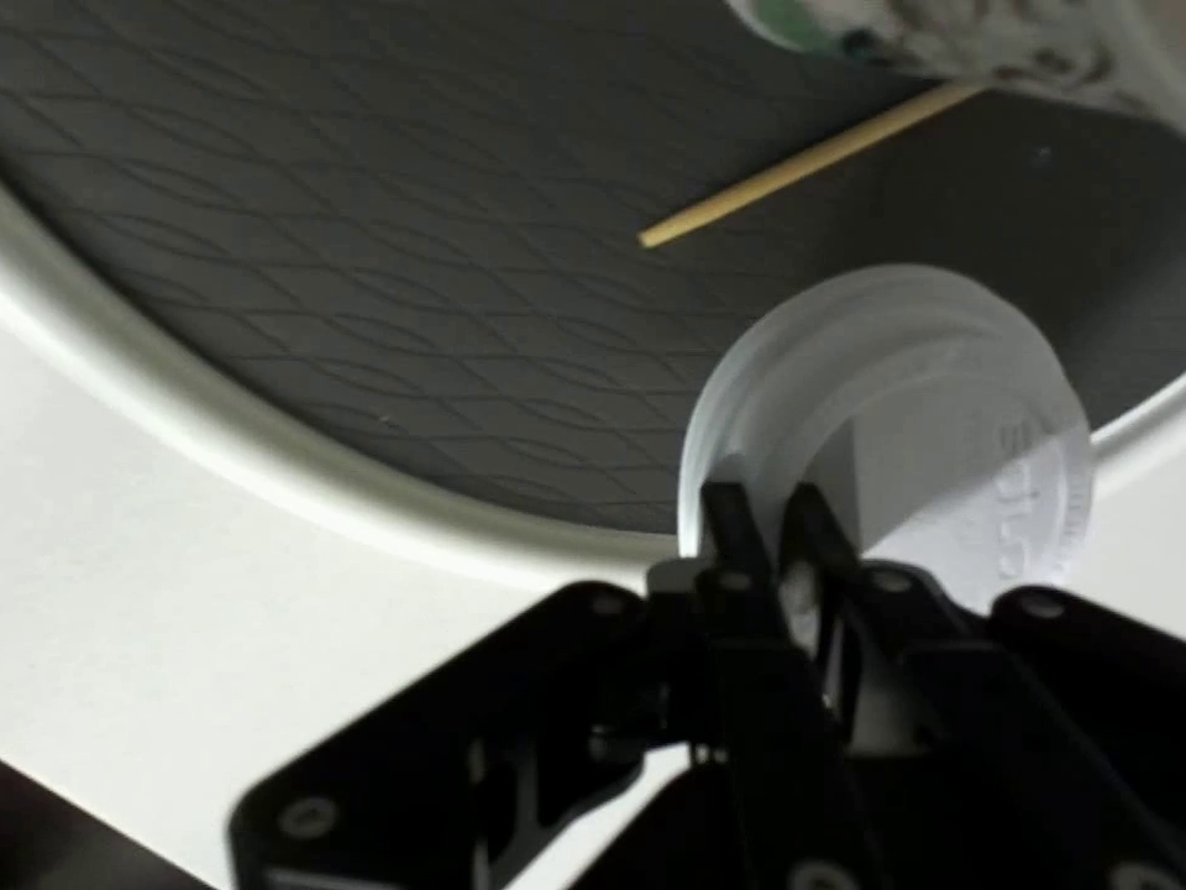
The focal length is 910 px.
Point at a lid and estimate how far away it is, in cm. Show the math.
Position in the image: (934, 372)
Edge pixels: (702, 391), (1092, 465)
Span in the image = sqrt((1092 - 702)**2 + (465 - 391)**2) = 397 px
True span ~ 7.5 cm
Distance = focal length * true span / span in the image = 910 * 7.5 / 397 = 17.2 cm
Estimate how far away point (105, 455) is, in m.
0.207
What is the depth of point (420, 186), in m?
0.186
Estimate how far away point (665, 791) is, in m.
0.092
